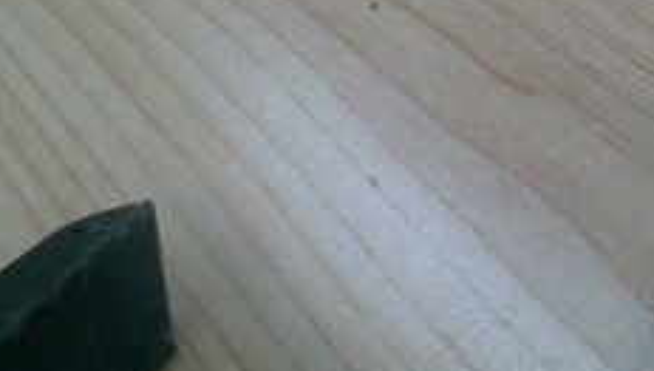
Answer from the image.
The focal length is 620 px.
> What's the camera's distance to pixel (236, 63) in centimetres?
approximately 12.2 cm
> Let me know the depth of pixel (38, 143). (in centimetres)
approximately 12.0 cm
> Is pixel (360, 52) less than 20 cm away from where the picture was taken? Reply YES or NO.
YES
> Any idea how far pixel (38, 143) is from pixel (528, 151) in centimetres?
approximately 8.8 cm
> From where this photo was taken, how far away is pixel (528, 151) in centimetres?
approximately 10.6 cm
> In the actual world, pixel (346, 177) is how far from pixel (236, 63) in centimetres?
approximately 3.3 cm
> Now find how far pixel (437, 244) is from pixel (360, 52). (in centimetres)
approximately 4.2 cm
